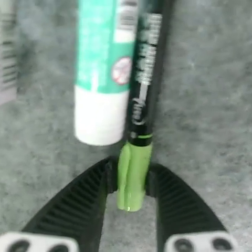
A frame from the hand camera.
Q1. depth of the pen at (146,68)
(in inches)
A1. It's about 4in away.

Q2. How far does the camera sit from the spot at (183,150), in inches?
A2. 4in.

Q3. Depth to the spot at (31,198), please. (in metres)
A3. I'd say 0.14m.

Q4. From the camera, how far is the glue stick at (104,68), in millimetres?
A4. Estimated at 87mm.

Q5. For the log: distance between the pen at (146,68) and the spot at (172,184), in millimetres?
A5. Roughly 52mm in a straight line.

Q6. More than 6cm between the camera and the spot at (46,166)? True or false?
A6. true

